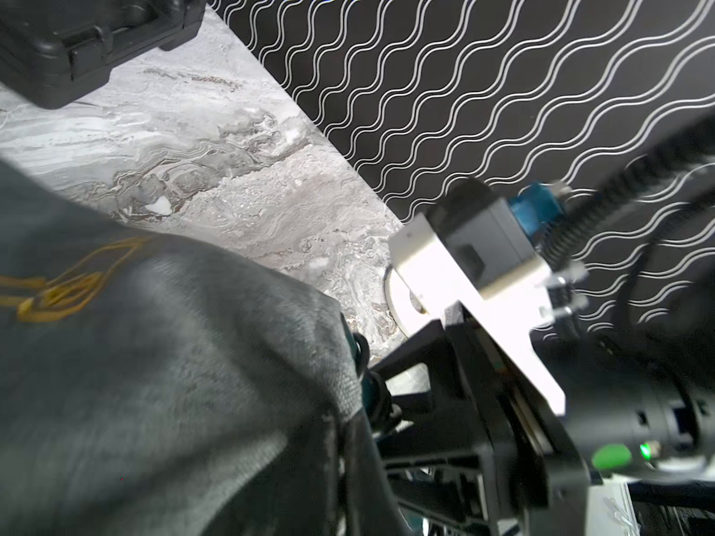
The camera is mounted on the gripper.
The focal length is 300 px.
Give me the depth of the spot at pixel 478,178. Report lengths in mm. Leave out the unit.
496
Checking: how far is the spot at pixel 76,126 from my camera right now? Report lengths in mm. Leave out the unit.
251
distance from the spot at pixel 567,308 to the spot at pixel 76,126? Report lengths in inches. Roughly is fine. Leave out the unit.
15
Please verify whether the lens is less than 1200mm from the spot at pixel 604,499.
Yes
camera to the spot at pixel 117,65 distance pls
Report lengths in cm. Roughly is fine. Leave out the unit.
27
